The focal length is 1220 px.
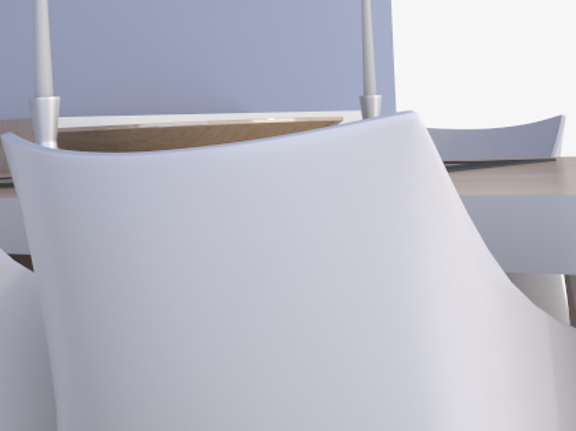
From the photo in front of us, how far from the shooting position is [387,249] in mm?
851

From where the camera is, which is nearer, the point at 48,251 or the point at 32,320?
the point at 48,251

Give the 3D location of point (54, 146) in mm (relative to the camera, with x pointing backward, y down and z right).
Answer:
(-1610, -91, -306)

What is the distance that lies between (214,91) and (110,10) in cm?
50

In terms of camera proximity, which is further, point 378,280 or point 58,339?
point 58,339

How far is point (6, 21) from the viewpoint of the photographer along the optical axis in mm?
3261

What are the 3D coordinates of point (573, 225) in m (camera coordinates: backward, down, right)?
(-1.02, 0.01, 0.24)

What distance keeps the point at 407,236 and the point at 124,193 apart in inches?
8.7

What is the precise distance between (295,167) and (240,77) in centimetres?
320

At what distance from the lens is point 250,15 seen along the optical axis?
4.05 metres

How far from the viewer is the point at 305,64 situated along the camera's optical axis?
169 inches

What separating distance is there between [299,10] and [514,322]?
344 centimetres

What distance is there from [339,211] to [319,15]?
3.58 meters

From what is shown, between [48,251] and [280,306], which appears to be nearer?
[280,306]

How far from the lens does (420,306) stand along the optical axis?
0.86 metres

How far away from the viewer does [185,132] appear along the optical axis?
1735 millimetres

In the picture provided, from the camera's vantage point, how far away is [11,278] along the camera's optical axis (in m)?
1.28

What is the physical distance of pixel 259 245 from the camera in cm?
87

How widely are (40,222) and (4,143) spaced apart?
9 cm

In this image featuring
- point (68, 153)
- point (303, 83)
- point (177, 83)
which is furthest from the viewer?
point (303, 83)

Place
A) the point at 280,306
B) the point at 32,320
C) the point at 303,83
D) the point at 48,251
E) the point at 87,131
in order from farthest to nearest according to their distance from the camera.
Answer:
the point at 303,83 > the point at 87,131 > the point at 32,320 > the point at 48,251 > the point at 280,306

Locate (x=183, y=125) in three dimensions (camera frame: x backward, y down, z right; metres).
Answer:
(-1.72, -0.13, -0.15)

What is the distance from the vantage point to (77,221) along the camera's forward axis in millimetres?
973
